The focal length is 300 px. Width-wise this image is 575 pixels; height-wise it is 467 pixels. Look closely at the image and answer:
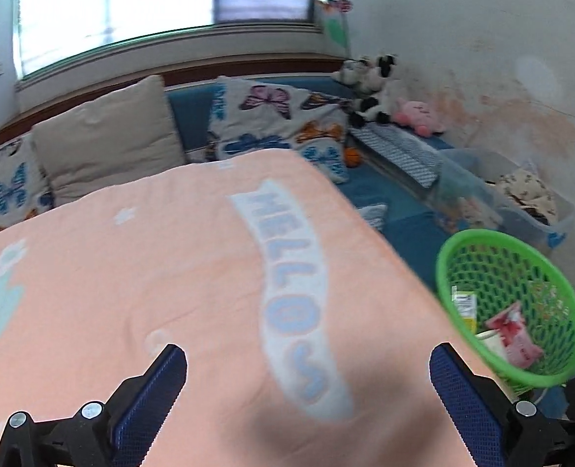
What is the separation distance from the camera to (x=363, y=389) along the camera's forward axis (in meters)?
0.232

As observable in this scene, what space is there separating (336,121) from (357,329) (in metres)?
1.137

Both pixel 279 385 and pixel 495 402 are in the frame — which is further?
pixel 279 385

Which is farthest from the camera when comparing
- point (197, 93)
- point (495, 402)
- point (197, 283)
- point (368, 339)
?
point (197, 93)

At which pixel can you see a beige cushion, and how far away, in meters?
[110, 143], 0.964 meters

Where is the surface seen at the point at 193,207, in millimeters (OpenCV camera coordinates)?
(-147, -42, 460)

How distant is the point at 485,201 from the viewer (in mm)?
715

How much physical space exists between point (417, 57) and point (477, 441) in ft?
4.762

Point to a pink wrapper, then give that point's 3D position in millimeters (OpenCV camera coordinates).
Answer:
(516,335), at (370, 158, 367)

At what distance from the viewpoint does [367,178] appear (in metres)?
1.189

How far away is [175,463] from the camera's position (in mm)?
175

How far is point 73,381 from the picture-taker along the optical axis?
0.730 ft

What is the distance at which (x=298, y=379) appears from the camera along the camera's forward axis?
243 millimetres

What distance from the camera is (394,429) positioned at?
0.652ft

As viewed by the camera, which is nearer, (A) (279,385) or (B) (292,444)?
(B) (292,444)

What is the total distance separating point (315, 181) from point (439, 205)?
58.8 centimetres

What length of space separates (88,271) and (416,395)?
416 mm

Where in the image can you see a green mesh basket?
[511,271]

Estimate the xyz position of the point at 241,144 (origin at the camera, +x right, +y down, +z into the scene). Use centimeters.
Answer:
(-18.2, -35.1, 115.1)

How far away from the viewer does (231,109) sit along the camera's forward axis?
3.675 feet
